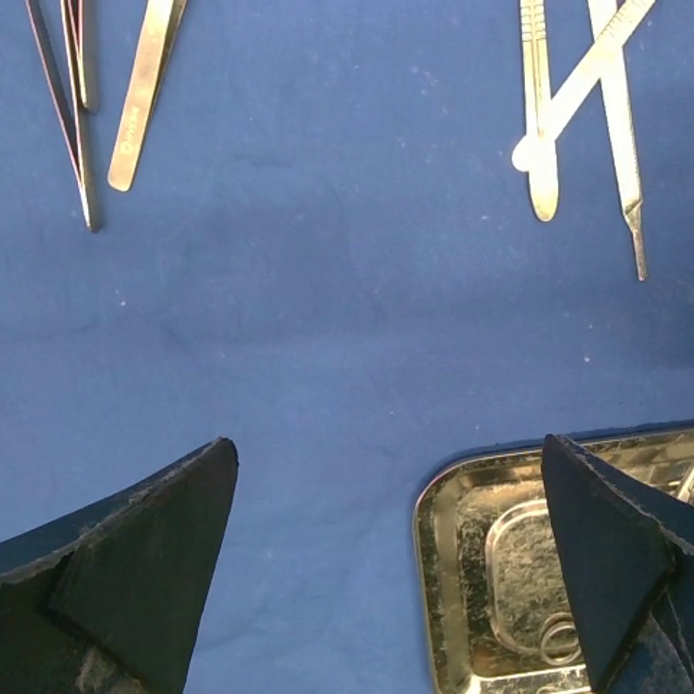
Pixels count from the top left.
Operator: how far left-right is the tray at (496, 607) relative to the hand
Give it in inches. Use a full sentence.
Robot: The lateral move that lines the hand up with the tray at (496, 607) is 1.9 in to the right.
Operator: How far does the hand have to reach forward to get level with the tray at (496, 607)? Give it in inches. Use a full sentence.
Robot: In the pointing direction, the distance still to close between the jaws and the tray at (496, 607) is 0.6 in.
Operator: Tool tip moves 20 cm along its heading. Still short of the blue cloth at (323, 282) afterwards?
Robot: no
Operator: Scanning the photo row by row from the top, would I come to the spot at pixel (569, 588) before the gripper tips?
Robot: No.
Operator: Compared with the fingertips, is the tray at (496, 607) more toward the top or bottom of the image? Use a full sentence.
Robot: The tray at (496, 607) is closer to the bottom edge than the fingertips.
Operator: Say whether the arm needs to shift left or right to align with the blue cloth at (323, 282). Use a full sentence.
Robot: In this image, the blue cloth at (323, 282) sits on the gripper's left.
